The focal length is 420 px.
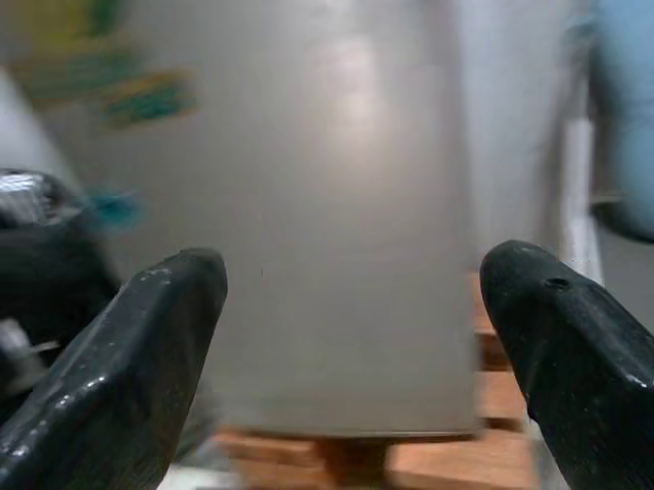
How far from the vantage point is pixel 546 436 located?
0.075 m

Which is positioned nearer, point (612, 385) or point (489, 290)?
point (612, 385)

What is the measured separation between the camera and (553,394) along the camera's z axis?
2.84 inches

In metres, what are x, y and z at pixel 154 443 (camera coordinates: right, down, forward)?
(-0.027, 0.031, 0.065)

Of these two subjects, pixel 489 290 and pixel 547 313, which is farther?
pixel 489 290

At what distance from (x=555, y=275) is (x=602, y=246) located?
2.261ft

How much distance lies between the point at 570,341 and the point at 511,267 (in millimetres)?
24

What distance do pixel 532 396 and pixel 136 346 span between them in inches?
2.79

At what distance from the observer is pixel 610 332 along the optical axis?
0.205 ft

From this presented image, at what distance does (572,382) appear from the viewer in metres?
0.067

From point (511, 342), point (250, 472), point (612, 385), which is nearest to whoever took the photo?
point (612, 385)

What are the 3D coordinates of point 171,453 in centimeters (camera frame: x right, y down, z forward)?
(-2.8, 3.7, 7.2)

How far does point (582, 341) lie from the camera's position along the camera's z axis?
6.5cm

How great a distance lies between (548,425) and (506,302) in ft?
0.079

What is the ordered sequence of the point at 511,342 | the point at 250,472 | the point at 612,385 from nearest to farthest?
the point at 612,385 < the point at 511,342 < the point at 250,472

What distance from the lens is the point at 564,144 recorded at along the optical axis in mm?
624

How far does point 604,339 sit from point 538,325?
0.56 inches

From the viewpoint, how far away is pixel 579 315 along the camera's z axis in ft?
0.218

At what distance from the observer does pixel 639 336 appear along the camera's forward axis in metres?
0.062

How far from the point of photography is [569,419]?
68 mm

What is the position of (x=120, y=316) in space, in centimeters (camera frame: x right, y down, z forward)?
(-3.4, 1.2, 6.7)
